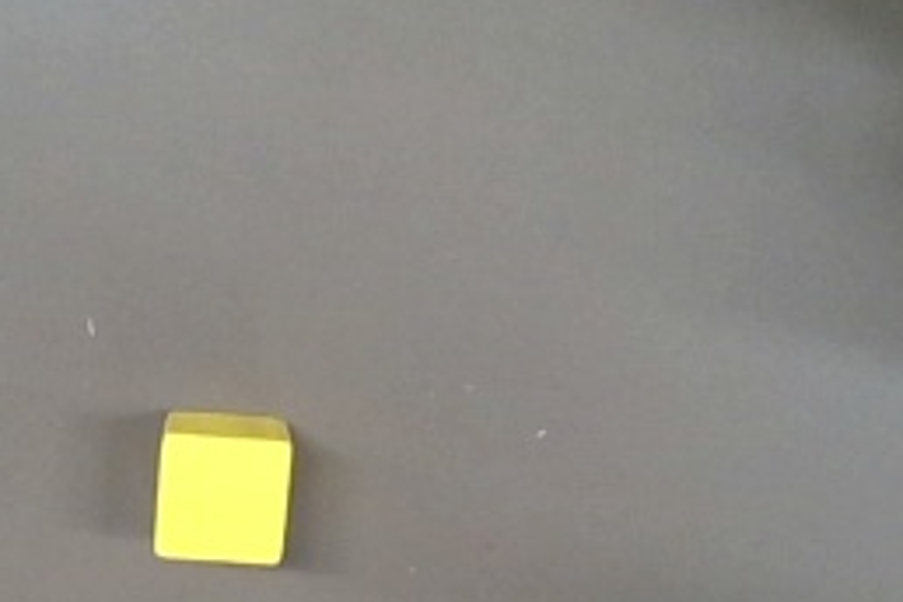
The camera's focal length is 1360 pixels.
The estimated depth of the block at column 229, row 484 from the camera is 52 centimeters.
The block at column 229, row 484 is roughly 5 centimeters across.
